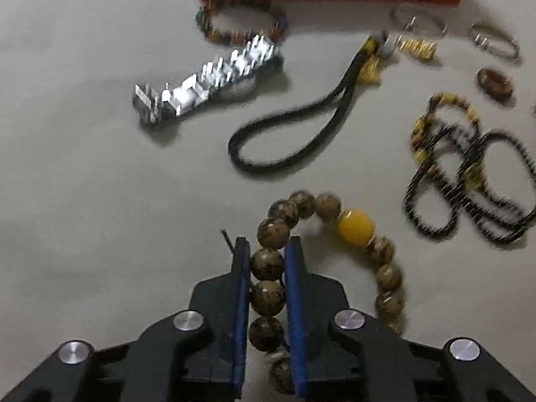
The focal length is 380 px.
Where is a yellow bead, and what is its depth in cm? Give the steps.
Pixel: (356, 227)
Opposite edges: (339, 217), (371, 238)
Size in pixels = √((371 − 339)² + (238 − 217)²) = 38 px
Actual size ≈ 1.5 cm
Depth = focal length × actual size ÷ size in pixels = 380 × 1.5 ÷ 38 = 15.0 cm
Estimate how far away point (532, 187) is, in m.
0.173
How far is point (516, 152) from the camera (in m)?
0.188
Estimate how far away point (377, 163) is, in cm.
17.8
